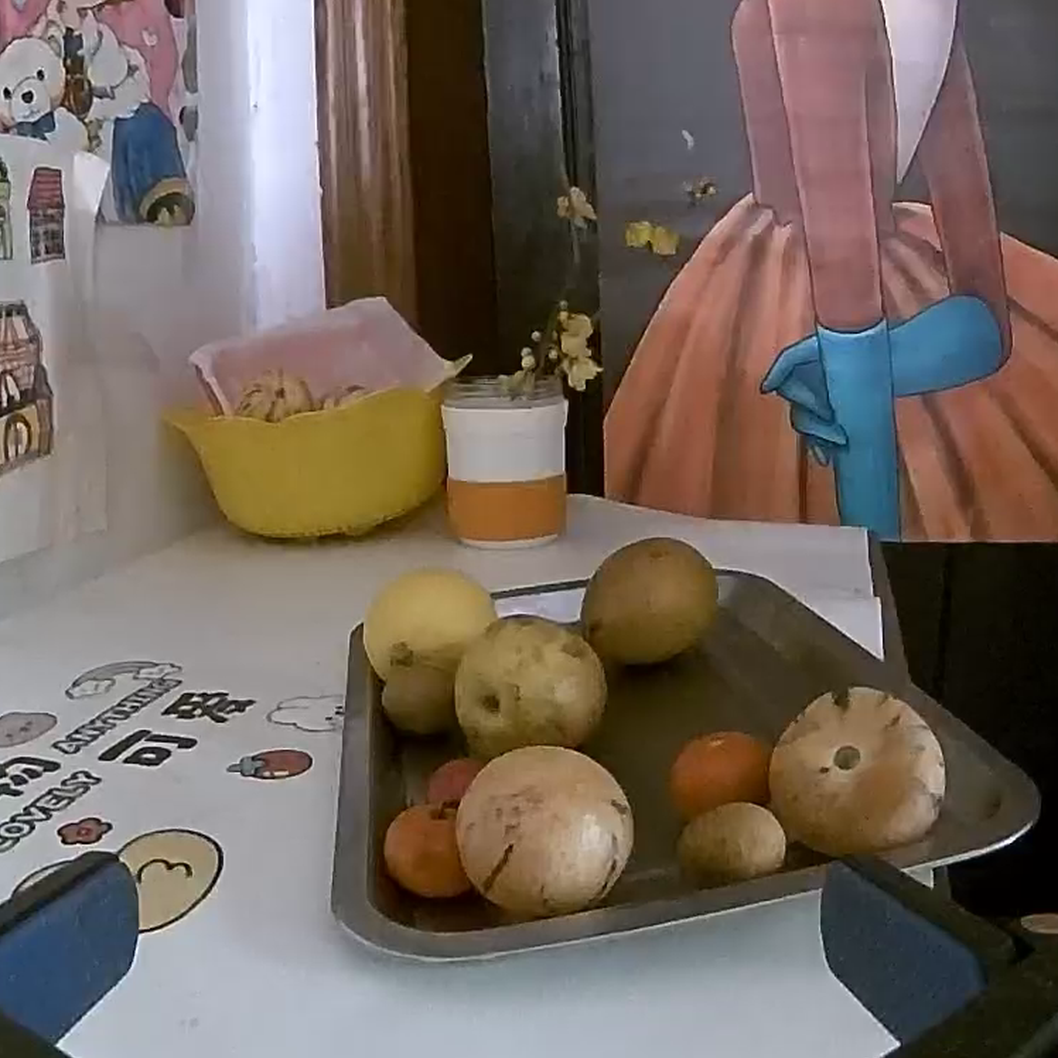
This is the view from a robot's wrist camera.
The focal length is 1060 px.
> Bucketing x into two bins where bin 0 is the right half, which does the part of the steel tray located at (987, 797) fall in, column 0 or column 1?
column 0
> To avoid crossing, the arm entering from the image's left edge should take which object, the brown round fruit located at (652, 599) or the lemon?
the lemon
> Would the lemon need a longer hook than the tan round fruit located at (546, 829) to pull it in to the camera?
yes
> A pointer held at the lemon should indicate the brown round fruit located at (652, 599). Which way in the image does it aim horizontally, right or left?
right
